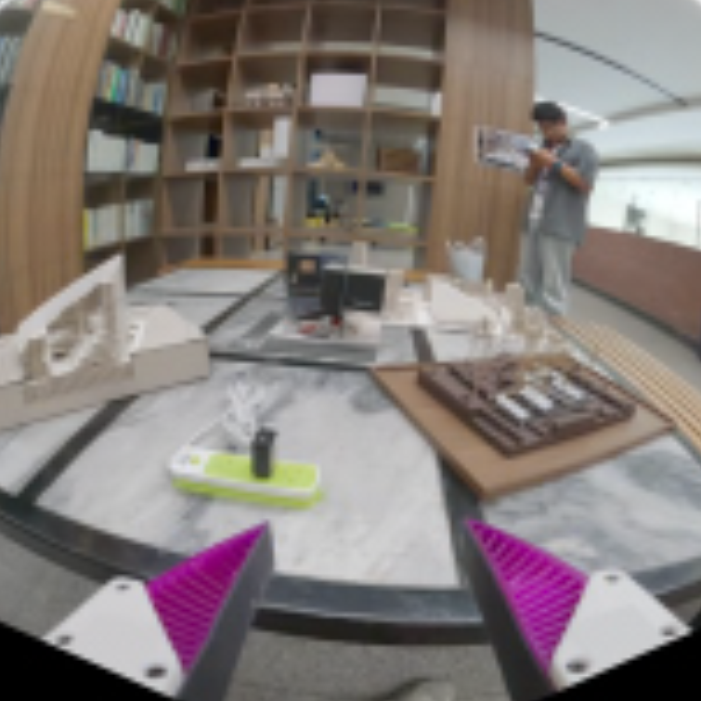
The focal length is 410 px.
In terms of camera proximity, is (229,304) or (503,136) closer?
(229,304)

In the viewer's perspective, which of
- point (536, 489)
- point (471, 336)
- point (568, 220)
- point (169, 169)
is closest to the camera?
point (536, 489)

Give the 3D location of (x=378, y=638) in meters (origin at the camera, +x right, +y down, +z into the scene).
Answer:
(0.026, 0.276, 0.319)

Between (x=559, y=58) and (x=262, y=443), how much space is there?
6977mm

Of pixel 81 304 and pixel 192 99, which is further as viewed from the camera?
pixel 192 99

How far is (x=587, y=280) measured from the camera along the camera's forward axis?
653.6 centimetres

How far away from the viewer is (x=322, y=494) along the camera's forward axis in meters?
0.49

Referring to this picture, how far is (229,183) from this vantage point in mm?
3215

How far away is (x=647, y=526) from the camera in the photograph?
0.41 m

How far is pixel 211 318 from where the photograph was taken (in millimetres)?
1184

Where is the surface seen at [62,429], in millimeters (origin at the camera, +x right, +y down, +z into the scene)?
(-492, 127, 553)

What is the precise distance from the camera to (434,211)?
2.80 m

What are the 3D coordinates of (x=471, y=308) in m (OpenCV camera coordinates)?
(0.407, -0.145, 1.331)

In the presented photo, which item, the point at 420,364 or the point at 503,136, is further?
the point at 503,136

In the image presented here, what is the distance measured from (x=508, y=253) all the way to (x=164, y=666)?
125.18 inches

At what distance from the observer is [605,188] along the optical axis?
19.850 ft

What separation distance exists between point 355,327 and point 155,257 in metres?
2.72

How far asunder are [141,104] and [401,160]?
2.13m

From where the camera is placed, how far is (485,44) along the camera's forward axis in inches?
91.84

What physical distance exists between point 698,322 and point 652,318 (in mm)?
1057

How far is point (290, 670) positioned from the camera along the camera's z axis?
62.5cm

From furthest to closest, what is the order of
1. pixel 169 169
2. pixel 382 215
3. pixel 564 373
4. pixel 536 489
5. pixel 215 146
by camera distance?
1. pixel 382 215
2. pixel 215 146
3. pixel 169 169
4. pixel 564 373
5. pixel 536 489

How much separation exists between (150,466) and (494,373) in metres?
0.66
